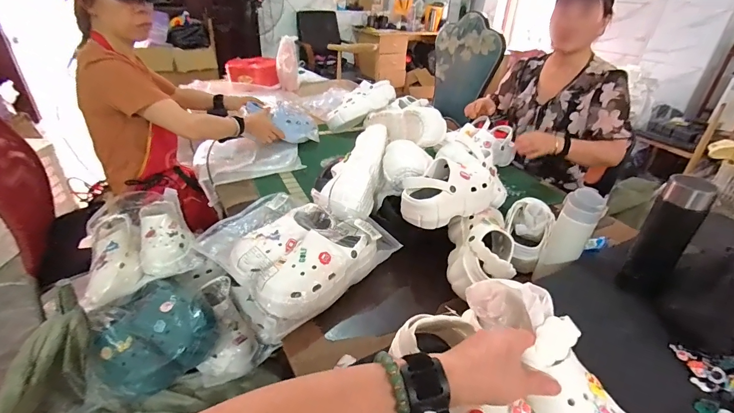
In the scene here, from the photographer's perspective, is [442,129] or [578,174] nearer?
[442,129]

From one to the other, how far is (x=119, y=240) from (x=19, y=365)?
33.1 centimetres

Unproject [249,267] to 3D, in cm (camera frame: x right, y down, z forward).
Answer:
(-22.1, 11.4, 68.8)

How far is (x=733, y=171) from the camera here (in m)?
2.077

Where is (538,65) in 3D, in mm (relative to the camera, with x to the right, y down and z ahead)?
(628, -517, 1336)

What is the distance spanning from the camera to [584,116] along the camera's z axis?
1219mm

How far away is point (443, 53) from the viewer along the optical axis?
2106mm

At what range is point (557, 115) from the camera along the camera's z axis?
4.205 ft

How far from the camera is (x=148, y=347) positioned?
76.0 centimetres

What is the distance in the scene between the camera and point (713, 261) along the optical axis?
1.969 ft

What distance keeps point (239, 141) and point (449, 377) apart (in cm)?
114.9

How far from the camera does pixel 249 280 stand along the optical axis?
2.249 ft

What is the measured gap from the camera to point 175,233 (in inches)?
36.44

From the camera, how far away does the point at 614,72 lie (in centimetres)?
118.6

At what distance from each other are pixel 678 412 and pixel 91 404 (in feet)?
3.156

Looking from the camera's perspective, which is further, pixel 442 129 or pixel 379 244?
pixel 442 129

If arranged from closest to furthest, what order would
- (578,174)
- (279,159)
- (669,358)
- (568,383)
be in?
(568,383) < (669,358) < (279,159) < (578,174)

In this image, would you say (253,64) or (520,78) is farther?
(253,64)

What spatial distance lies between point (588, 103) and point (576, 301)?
85.9cm

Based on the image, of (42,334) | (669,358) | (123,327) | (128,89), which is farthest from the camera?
(128,89)

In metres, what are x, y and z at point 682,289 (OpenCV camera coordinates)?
(0.512, 0.135, 0.594)

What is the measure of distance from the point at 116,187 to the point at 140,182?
0.202 feet

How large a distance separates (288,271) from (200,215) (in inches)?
30.63
